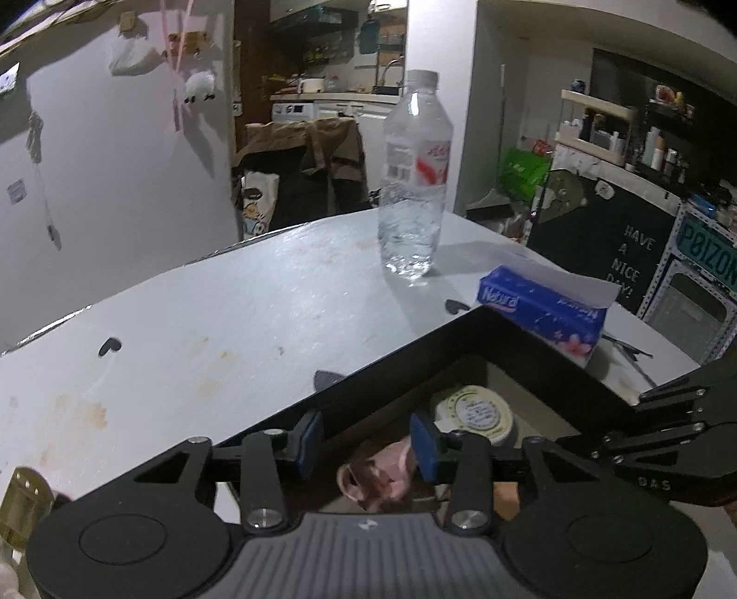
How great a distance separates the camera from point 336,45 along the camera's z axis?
2.370m

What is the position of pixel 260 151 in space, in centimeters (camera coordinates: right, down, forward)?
(-31.2, -43.7, 91.8)

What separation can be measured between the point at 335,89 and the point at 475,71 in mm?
1455

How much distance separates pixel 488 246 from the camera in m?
0.465

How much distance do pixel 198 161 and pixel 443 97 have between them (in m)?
1.165

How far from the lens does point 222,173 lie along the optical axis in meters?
0.948

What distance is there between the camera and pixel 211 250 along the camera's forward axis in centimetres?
103.5

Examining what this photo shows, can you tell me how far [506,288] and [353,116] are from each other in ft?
6.704

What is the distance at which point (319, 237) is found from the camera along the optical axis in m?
0.453

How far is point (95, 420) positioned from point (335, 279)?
273 millimetres

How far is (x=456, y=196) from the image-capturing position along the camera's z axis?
5.341ft

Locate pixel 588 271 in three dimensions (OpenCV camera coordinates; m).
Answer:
(0.947, -0.145, 1.282)

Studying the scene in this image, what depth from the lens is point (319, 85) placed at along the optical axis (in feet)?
7.352

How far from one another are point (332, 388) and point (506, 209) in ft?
5.728

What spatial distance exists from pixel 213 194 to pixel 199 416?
917mm

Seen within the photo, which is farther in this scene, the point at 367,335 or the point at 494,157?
the point at 494,157

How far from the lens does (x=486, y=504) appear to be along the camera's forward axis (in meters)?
0.060

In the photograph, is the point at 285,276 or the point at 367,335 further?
the point at 285,276

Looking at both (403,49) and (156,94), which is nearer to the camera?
(156,94)

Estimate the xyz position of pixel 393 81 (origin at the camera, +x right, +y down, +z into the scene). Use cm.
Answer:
(16.7, -147.2, 200.1)

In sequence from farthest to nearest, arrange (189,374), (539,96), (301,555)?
(539,96) > (189,374) > (301,555)

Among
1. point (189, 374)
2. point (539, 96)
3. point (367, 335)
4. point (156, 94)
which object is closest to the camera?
point (189, 374)

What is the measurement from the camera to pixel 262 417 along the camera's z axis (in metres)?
0.223
